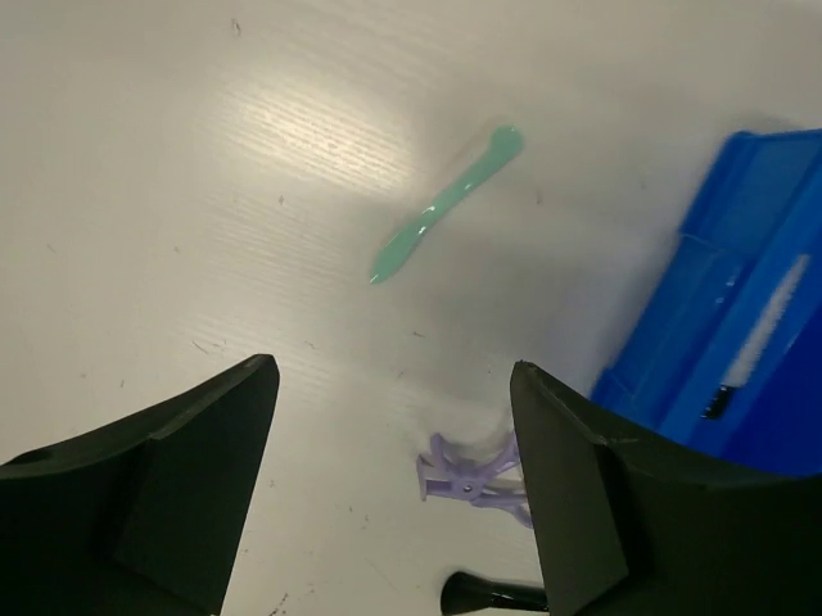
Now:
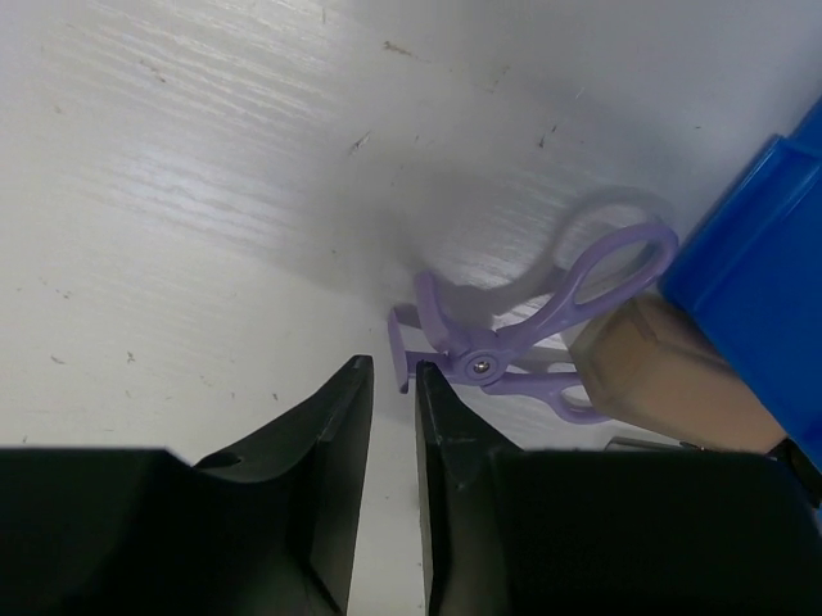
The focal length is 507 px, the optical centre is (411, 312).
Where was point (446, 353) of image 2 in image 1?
[447, 481]
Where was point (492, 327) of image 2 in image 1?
[475, 465]
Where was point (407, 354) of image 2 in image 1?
[426, 481]
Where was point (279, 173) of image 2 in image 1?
[363, 387]
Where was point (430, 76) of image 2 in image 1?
[434, 345]
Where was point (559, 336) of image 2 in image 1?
[515, 472]
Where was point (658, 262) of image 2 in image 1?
hidden
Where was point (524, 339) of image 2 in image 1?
[489, 473]
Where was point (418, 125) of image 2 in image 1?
[429, 365]
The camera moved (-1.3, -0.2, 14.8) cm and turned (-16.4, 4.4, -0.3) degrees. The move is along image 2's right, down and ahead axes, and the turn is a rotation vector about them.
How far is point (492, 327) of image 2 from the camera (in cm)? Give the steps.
Match in image 1: (475, 465)
Lens distortion: small
Without the rotation = (475, 465) rotated by (16.4, -4.4, 0.3) degrees = (433, 315)
Shift in x = 433 - 492 = -59 px
Pixels from centre = 433 - 411 = 22 px
Depth = (focal length × move right - pixels from centre × move ahead) / shift = (507 × (-1.3) - 22 × 14.8) / (-59) = (-659.1 - 325.6) / (-59) = -984.7 / (-59) = 16.7 cm
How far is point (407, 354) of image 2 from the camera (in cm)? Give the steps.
Match in image 1: (426, 481)
Lens distortion: small
Without the rotation = (426, 481) rotated by (16.4, -4.4, 0.3) degrees = (387, 330)
Shift in y = 330 - 354 = -24 px
Pixels from centre = 330 - 312 = 18 px
Depth = (focal length × move down - pixels from centre × move ahead) / shift = (507 × (-0.2) - 18 × 14.8) / (-24) = (-101.4 - 266.4) / (-24) = -367.8 / (-24) = 15.3 cm
